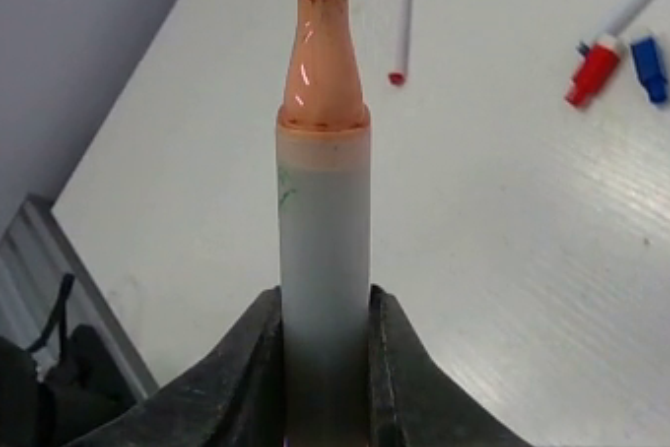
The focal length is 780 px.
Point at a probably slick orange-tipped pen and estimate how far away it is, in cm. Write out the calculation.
Location: (326, 121)
Endpoints: (280, 249), (369, 249)
Size in the image = 369 − 280 = 89 px
True size ≈ 1.4 cm
Distance = focal length × true size ÷ size in the image = 780 × 1.4 ÷ 89 = 12.3 cm
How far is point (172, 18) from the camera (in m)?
0.710
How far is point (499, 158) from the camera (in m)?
0.445
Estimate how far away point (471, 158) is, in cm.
45.7
